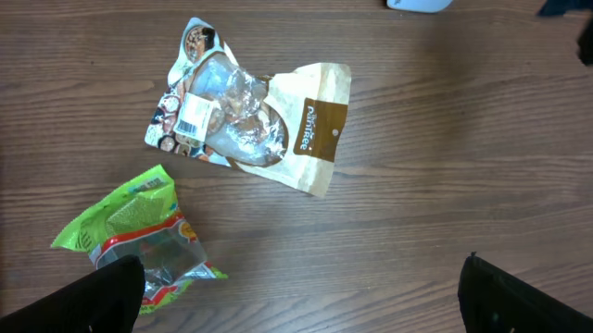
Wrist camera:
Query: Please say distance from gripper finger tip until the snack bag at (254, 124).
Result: 278 mm
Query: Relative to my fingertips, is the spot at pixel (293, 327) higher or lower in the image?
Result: lower
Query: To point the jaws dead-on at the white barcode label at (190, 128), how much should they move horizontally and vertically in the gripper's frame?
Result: left 123 mm, down 39 mm
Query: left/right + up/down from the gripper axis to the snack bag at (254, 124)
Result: left 51 mm, down 38 mm
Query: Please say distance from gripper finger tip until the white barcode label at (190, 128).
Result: 288 mm
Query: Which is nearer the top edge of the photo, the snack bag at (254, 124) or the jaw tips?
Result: the snack bag at (254, 124)
